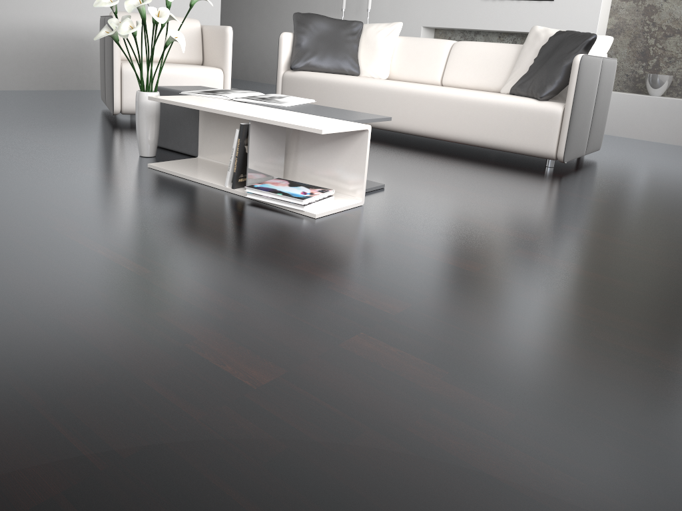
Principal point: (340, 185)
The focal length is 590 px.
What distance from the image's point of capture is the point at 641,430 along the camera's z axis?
3.30ft

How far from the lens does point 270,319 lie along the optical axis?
129cm

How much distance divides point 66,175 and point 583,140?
2835 millimetres

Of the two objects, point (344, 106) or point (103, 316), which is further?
point (344, 106)

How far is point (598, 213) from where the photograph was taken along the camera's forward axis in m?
2.46

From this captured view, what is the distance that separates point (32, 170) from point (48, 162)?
0.53 feet

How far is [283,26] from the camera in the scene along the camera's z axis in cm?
775

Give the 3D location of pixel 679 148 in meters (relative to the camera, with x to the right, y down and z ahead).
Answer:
(2.81, -0.31, 4.87)

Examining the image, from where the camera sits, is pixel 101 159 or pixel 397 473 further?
pixel 101 159

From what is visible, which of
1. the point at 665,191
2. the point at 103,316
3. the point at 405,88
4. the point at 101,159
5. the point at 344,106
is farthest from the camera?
the point at 344,106

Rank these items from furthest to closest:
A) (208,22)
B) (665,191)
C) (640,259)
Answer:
(208,22), (665,191), (640,259)

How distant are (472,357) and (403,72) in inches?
138

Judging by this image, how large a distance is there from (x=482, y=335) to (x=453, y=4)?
214 inches

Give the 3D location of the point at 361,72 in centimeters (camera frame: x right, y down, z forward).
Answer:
(16, -88, 455)

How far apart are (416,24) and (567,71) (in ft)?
11.1

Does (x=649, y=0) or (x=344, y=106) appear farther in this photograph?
(x=649, y=0)

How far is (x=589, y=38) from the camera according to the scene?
10.7 ft

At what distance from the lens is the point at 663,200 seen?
282 centimetres

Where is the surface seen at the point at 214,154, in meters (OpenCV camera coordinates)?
(-0.59, -0.14, 2.75)

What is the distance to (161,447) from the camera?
0.86 m

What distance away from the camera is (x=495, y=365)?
1175 millimetres

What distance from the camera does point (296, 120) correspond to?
7.06 ft

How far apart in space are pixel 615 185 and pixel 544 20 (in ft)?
9.95
